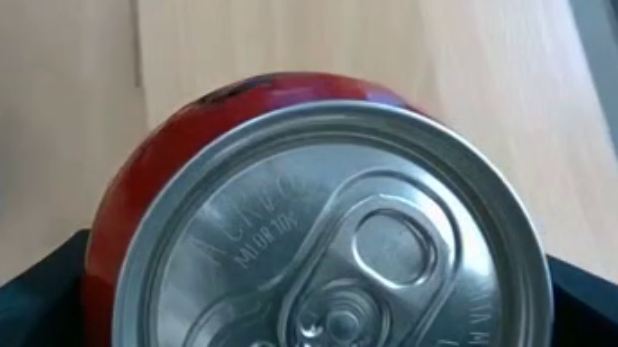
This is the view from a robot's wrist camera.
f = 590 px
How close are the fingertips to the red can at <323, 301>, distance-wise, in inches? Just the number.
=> 1.3
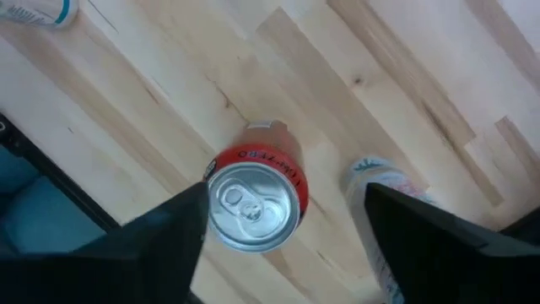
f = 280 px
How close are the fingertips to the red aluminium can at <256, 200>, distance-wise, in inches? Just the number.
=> 1.6
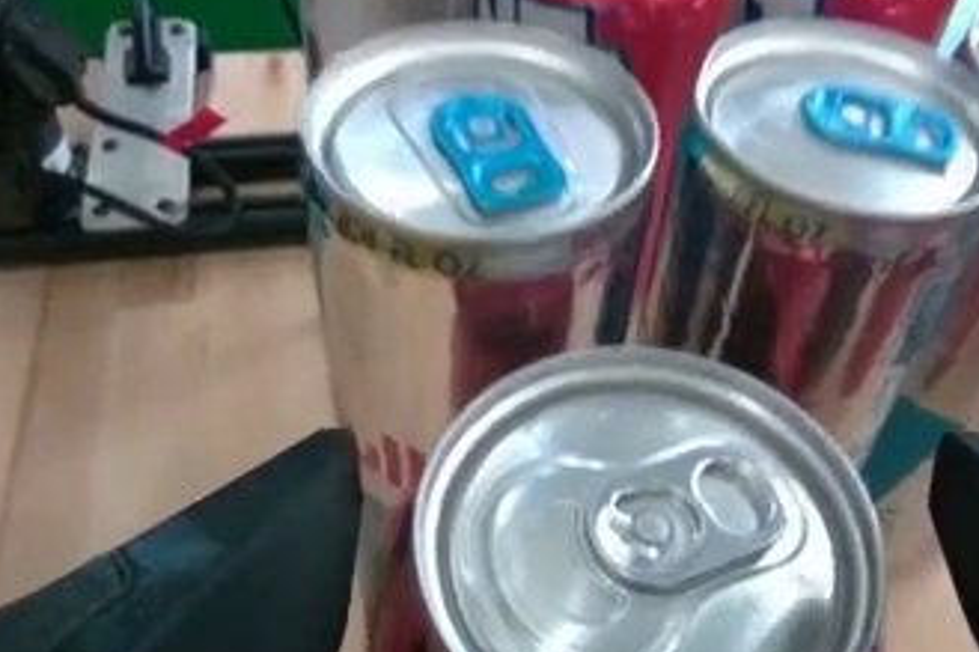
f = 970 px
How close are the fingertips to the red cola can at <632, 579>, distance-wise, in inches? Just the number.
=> 0.5
